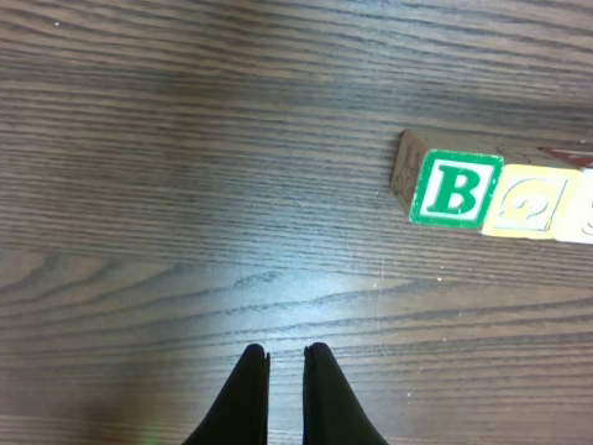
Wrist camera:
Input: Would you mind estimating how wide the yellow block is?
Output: For the yellow block, the width is 29 mm.
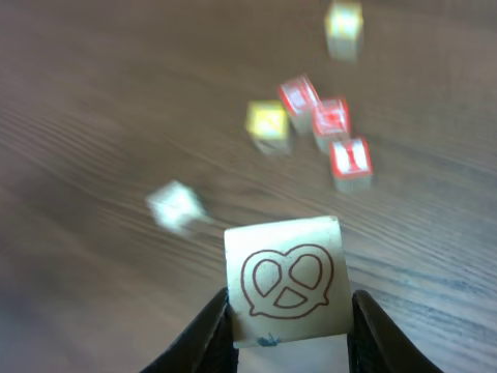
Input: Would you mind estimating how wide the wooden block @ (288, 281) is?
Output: For the wooden block @ (288, 281), the width is 31 mm.
